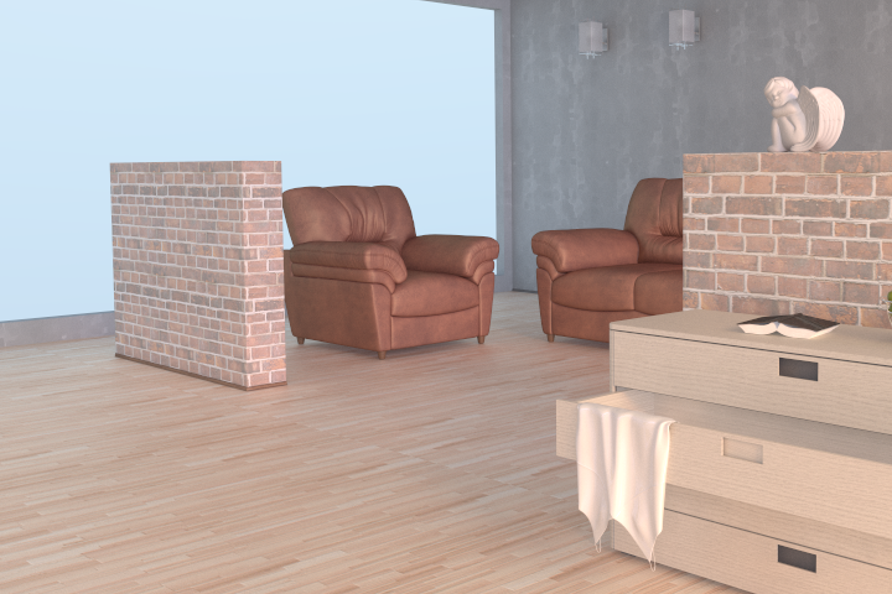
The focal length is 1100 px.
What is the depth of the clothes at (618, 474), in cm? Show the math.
Edges: (612, 406), (598, 549)
Real size ≈ 33.5 cm
Apparent size = √((612 − 598)² + (549 − 406)²) = 144 px
Distance = focal length × real size / apparent size = 1100 × 33.5 / 144 = 255.9 cm
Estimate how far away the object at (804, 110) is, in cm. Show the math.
Edges: (772, 114), (844, 114)
Real size ≈ 20.1 cm
Apparent size = 844 − 772 = 72 px
Distance = focal length × real size / apparent size = 1100 × 20.1 / 72 = 307.1 cm
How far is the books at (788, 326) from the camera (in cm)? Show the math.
Edges: (744, 321), (834, 329)
Real size ≈ 21.9 cm
Apparent size = √((834 − 744)² + (329 − 321)²) = 90 px
Distance = focal length × real size / apparent size = 1100 × 21.9 / 90 = 267.7 cm
